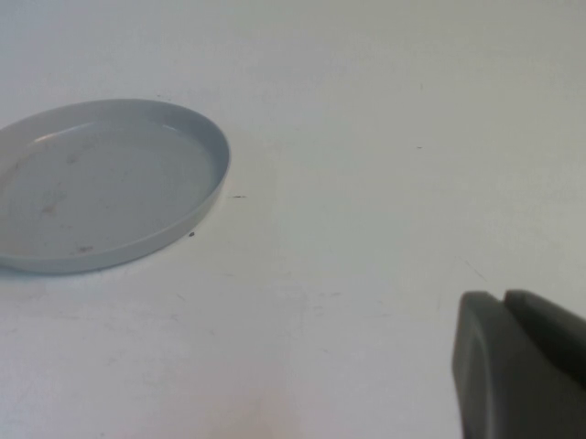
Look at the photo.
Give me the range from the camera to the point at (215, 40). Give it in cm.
58.1 cm

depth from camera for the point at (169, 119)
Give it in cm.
43.7 cm

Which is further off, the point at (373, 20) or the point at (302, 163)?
The point at (373, 20)

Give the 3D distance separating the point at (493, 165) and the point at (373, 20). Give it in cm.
28.9 cm

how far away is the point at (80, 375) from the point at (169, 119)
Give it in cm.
22.9 cm

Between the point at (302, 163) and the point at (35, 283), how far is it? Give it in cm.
19.2 cm

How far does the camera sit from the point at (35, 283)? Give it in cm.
31.9 cm

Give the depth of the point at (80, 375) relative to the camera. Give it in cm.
27.1 cm

